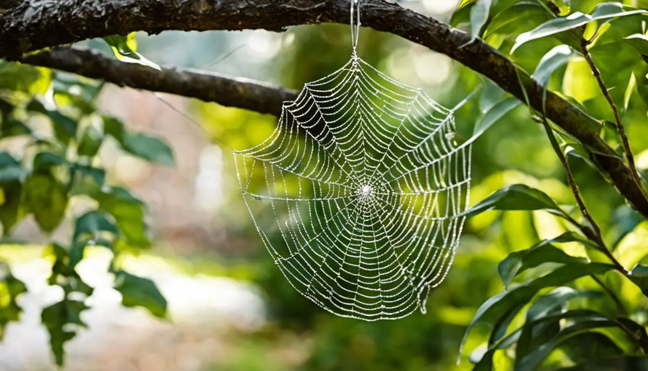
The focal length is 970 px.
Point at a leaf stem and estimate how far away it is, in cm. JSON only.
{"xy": [581, 204], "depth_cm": 83.5}
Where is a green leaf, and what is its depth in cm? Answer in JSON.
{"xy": [531, 291], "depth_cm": 90.8}
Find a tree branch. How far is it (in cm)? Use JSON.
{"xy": [167, 80], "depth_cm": 96.3}
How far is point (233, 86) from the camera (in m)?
0.973
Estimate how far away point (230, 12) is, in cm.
78.2
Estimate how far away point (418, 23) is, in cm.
79.1
